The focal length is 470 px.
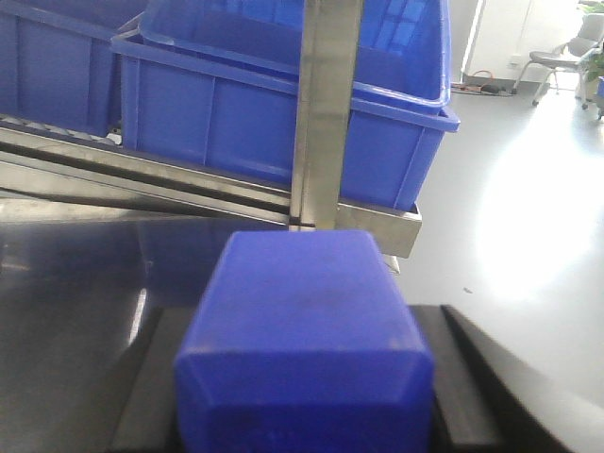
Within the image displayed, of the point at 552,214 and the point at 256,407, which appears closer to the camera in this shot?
the point at 256,407

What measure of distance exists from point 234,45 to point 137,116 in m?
0.261

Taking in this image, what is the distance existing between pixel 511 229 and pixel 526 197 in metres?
0.369

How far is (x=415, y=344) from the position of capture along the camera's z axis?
0.072m

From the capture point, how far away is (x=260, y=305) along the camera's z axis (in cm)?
8.5

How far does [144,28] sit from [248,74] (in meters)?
0.144

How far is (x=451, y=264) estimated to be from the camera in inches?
71.58

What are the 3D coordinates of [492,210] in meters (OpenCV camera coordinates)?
(0.894, 0.002, 2.218)

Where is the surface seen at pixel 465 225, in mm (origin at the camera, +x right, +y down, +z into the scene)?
(726, 65, 2089)

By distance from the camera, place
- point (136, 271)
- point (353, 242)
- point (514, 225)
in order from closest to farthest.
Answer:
point (353, 242) < point (136, 271) < point (514, 225)

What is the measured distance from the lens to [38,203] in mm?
614

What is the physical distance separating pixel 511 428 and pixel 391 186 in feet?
1.995

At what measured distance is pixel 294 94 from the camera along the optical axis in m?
0.608

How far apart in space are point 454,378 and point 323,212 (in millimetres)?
528

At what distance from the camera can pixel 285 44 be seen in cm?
84.6

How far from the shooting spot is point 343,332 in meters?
0.076

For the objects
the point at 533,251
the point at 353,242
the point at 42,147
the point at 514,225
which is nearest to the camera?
the point at 353,242

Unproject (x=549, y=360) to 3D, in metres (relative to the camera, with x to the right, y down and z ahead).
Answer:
(0.743, 0.454, 1.420)

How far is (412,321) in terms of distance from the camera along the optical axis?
0.259ft

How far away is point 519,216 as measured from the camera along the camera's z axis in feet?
7.182

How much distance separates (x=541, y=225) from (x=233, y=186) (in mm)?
1894

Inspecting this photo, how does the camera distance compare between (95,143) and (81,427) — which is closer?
(81,427)

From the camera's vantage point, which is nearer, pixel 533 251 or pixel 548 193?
pixel 533 251
